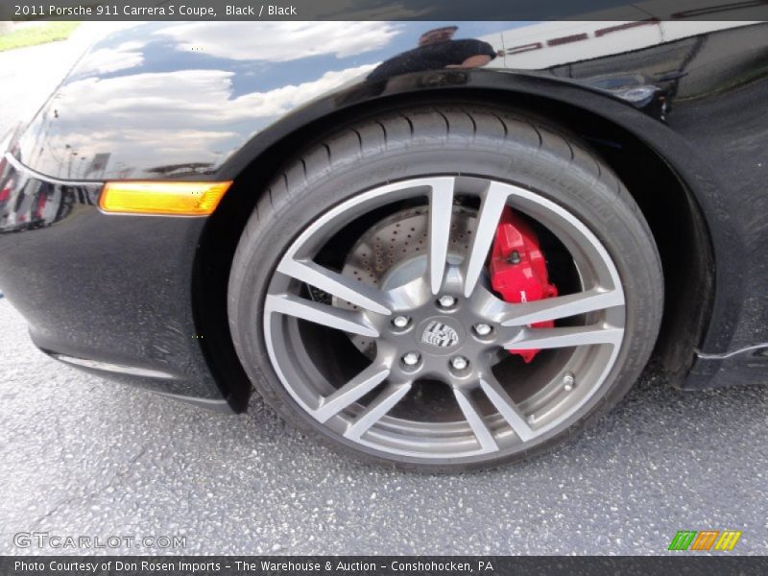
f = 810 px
Edge to edge, the wheel arch near (523, 96) spans 27.0 inches.
Edge to edge, the wheel center cap near (440, 335) spans 2.7 inches.
Edge to edge, the silver alloy wheel near (447, 328) spans 20.3 inches.
